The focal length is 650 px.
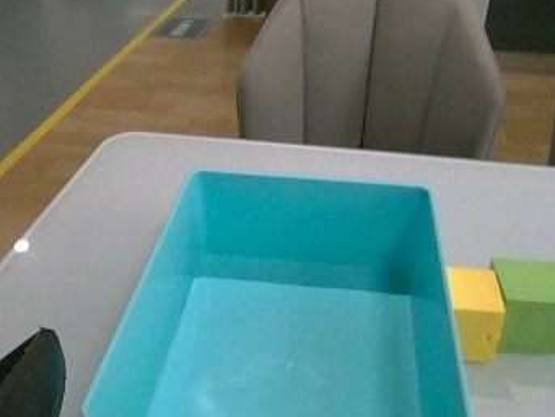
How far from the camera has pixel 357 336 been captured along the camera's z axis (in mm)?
591

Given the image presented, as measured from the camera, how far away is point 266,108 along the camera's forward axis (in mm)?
1022

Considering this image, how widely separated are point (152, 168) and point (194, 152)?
7.6 centimetres

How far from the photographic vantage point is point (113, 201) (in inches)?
31.53

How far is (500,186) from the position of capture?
0.886 meters

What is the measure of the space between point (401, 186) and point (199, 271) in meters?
0.220

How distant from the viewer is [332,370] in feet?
1.822

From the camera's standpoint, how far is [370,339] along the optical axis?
0.589 m

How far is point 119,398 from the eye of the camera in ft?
1.431

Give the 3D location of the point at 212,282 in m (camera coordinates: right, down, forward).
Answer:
(-0.066, 0.075, 0.656)

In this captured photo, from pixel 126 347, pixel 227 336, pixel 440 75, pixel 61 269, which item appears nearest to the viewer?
pixel 126 347

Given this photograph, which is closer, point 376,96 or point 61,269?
point 61,269

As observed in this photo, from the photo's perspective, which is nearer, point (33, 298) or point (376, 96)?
point (33, 298)

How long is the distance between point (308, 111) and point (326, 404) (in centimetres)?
60.2

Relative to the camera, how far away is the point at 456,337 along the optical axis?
44.5 cm

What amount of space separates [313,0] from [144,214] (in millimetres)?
437

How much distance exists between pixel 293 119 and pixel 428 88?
0.212 m

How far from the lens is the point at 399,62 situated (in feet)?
3.258

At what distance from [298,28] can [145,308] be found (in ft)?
2.044

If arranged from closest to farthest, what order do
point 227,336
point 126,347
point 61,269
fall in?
1. point 126,347
2. point 227,336
3. point 61,269

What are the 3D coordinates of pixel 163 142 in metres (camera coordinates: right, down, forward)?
(-0.168, -0.097, 0.956)

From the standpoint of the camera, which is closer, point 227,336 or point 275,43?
point 227,336

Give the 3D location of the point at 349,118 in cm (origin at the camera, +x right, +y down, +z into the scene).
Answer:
(11.2, -14.2, 103.3)
